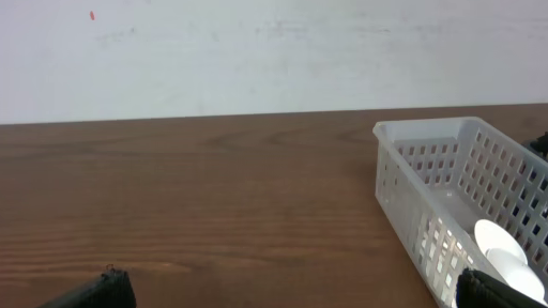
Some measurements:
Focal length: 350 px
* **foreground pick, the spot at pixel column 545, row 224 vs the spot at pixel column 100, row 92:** the spot at pixel column 545, row 224
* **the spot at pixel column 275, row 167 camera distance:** 18.6 inches
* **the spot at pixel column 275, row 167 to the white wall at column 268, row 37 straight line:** 8.5 inches
